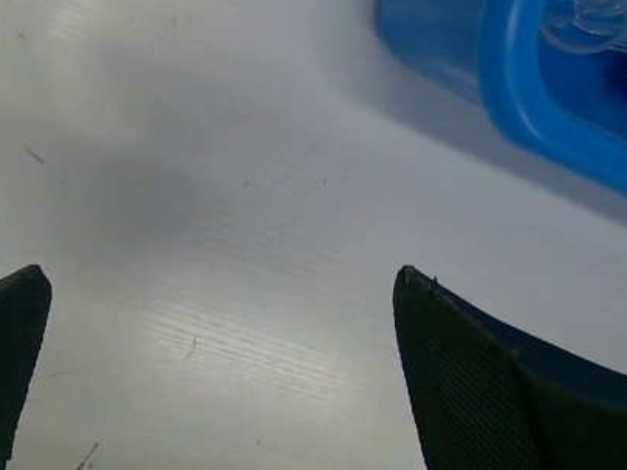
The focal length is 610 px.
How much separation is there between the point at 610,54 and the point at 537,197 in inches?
4.03

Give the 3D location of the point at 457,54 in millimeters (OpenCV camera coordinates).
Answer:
(60, -76, 261)

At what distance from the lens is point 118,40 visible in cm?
28.6

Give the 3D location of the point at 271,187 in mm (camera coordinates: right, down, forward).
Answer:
(-25, -27, 350)

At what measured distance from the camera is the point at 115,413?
35.6 cm

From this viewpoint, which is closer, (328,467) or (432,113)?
(432,113)

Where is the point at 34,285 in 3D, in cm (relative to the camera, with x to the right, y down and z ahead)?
(-6.4, 1.2, 13.3)

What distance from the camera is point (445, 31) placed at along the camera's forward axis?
0.872 feet

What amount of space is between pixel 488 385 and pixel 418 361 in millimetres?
35

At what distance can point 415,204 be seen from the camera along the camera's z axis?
398 mm

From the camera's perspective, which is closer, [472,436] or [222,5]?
[472,436]

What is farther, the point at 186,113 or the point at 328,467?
the point at 328,467

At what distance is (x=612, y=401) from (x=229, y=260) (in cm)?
29.2

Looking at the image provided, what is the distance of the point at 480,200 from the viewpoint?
1.377 ft

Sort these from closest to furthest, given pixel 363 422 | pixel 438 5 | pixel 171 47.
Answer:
pixel 438 5, pixel 171 47, pixel 363 422

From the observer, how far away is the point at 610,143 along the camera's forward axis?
0.242 m

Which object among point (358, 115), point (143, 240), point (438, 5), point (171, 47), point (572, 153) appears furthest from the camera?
point (358, 115)

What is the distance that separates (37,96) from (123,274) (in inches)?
4.16

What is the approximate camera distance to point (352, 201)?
1.235ft

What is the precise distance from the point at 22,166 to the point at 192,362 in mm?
155

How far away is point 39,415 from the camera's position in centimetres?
33.6

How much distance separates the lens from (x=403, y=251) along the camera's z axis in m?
0.406

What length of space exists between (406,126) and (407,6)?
0.294 ft
